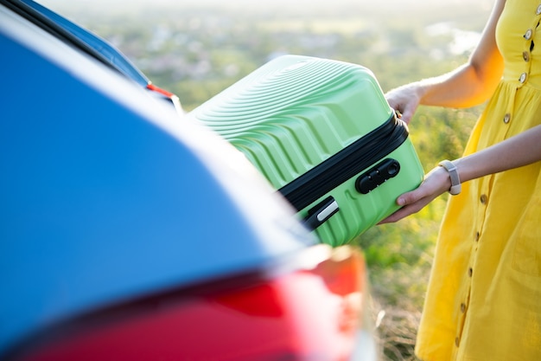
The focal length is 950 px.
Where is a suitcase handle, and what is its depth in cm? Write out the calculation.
Pixel: (321, 213)
Endpoints: (306, 226), (335, 201)
Apparent span = sqrt((335 - 306)^2 + (226 - 201)^2) = 38 px
Actual span: about 6.9 cm
Depth = focal length * actual span / apparent span = 950 * 6.9 / 38 = 172.5 cm
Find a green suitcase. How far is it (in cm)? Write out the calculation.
Pixel: (320, 140)
Endpoints: (235, 83), (396, 196)
Apparent span = sqrt((396 - 235)^2 + (196 - 83)^2) = 197 px
Actual span: about 35.6 cm
Depth = focal length * actual span / apparent span = 950 * 35.6 / 197 = 171.7 cm
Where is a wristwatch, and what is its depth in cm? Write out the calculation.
Pixel: (452, 176)
Endpoints: (446, 159), (458, 193)
Apparent span = sqrt((458 - 446)^2 + (193 - 159)^2) = 36 px
Actual span: about 6.8 cm
Depth = focal length * actual span / apparent span = 950 * 6.8 / 36 = 179.4 cm
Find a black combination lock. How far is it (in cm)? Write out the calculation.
Pixel: (377, 176)
Endpoints: (357, 189), (397, 162)
Apparent span = sqrt((397 - 357)^2 + (189 - 162)^2) = 48 px
Actual span: about 8.9 cm
Depth = focal length * actual span / apparent span = 950 * 8.9 / 48 = 176.1 cm
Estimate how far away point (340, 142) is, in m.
1.708
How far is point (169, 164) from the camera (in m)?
1.123
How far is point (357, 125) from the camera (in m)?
1.720
